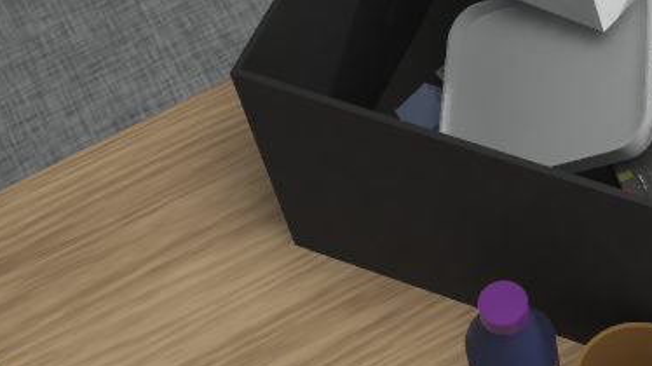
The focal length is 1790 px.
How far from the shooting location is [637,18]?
117.2cm

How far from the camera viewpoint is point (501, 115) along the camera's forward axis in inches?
48.05

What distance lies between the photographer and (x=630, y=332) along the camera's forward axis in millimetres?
1141

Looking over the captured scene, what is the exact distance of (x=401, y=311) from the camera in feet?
4.164

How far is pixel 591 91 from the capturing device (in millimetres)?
1173

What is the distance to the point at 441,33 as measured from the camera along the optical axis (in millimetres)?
1387

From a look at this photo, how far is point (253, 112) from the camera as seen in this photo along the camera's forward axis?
3.807ft

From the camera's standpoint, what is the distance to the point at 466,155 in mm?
1078

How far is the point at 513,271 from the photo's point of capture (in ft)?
3.879
